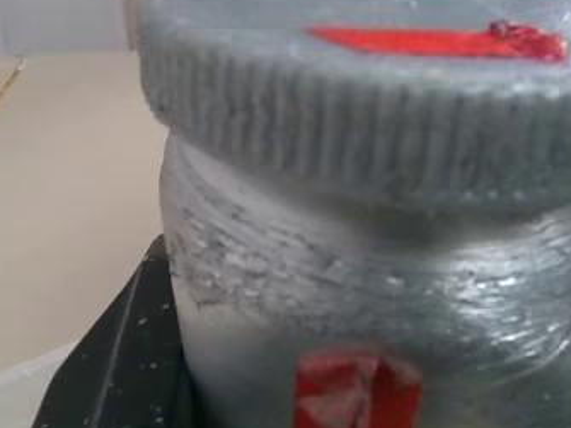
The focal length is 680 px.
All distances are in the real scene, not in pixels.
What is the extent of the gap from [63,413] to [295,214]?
0.094 ft

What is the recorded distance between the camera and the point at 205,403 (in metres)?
0.06

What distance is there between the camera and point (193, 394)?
0.07 m

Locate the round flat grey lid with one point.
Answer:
(421, 65)

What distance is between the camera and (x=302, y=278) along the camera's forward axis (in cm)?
5.4

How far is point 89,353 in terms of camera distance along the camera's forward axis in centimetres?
6.7

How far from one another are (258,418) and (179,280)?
0.047ft

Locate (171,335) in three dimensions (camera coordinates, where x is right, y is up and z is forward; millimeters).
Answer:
(-11, -12, 68)

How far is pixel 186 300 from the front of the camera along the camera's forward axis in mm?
62

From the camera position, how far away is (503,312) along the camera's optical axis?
0.177ft

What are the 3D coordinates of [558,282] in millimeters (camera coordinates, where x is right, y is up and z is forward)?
(22, -6, 55)

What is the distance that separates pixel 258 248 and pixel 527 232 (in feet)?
0.07

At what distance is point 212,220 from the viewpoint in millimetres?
57

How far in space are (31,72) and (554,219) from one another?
606mm

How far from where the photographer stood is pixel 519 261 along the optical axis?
0.05m
